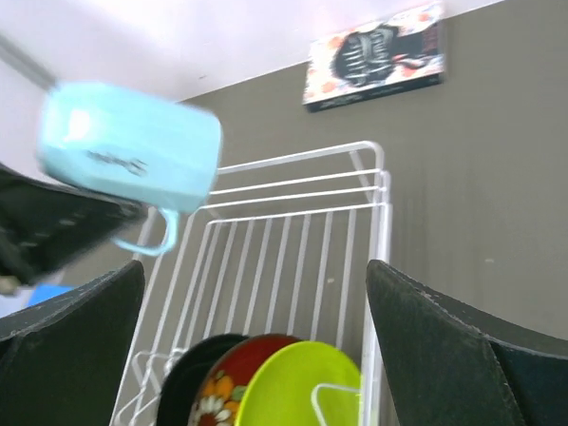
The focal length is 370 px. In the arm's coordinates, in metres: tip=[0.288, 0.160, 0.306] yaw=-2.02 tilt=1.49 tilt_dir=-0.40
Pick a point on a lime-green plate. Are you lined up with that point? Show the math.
Lime-green plate: at (275, 411)
Where the gripper would land if it went straight down: (412, 386)
Offset right in the image ≈ -0.090 m
Offset up in the image ≈ -0.028 m
Image right, in the arm's axes = (cos(yaw), sin(yaw)) = (cos(-2.02), sin(-2.02)) = (-0.434, -0.901)
Image up, in the arm's axes = (-sin(yaw), cos(yaw)) = (0.901, -0.434)
Move = offset right × image right + offset up × image up = -0.090 × (-0.434, -0.901) + (-0.028) × (0.901, -0.434) = (0.014, 0.093) m
Target = tip + move = (0.288, 0.160) + (0.014, 0.093) = (0.302, 0.253) m
Distance to move = √(0.014² + 0.093²) = 0.094 m
Lined up (within 0.02 m)? 0.094 ≥ 0.02, so no
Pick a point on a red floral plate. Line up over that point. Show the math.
Red floral plate: at (217, 404)
Where the gripper would land if it went straight down: (412, 386)
Offset right in the image ≈ -0.140 m
Offset up in the image ≈ -0.020 m
Image right, in the arm's axes = (cos(yaw), sin(yaw)) = (cos(-2.02), sin(-2.02)) = (-0.434, -0.901)
Image up, in the arm's axes = (-sin(yaw), cos(yaw)) = (0.901, -0.434)
Move = offset right × image right + offset up × image up = -0.140 × (-0.434, -0.901) + (-0.020) × (0.901, -0.434) = (0.043, 0.135) m
Target = tip + move = (0.288, 0.160) + (0.043, 0.135) = (0.331, 0.295) m
Distance to move = √(0.043² + 0.135²) = 0.142 m
Lined up already (within 0.02 m)? 0.142 ≥ 0.02, so no
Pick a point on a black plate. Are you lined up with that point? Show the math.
Black plate: at (186, 376)
Where the gripper would land if it went straight down: (412, 386)
Offset right in the image ≈ -0.179 m
Offset up in the image ≈ 0.007 m
Image right, in the arm's axes = (cos(yaw), sin(yaw)) = (cos(-2.02), sin(-2.02)) = (-0.434, -0.901)
Image up, in the arm's axes = (-sin(yaw), cos(yaw)) = (0.901, -0.434)
Move = offset right × image right + offset up × image up = -0.179 × (-0.434, -0.901) + 0.007 × (0.901, -0.434) = (0.084, 0.158) m
Target = tip + move = (0.288, 0.160) + (0.084, 0.158) = (0.372, 0.318) m
Distance to move = √(0.084² + 0.158²) = 0.179 m
Lined up (within 0.02 m)? 0.179 ≥ 0.02, so no
